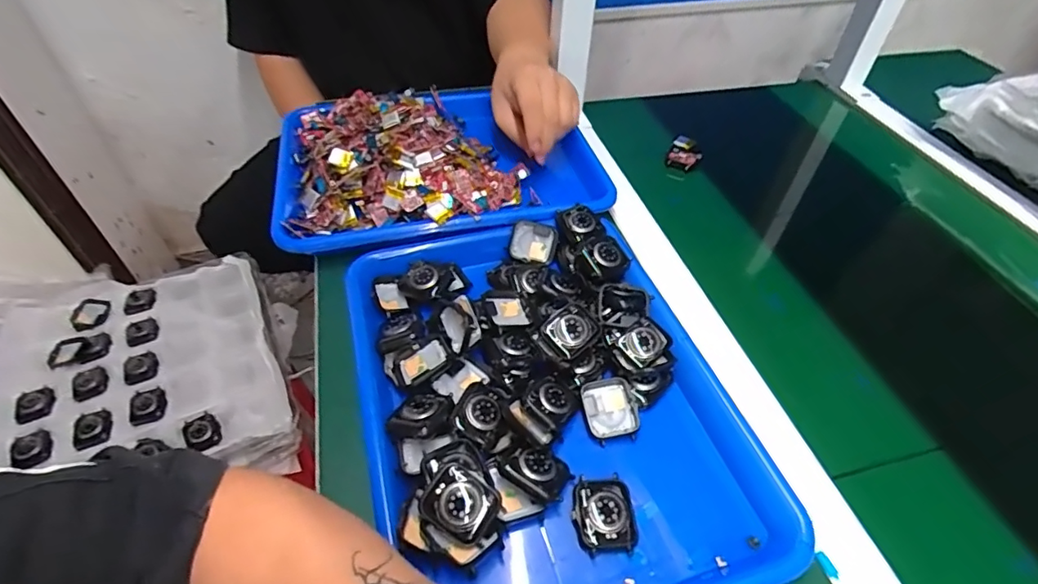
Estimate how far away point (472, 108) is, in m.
0.55
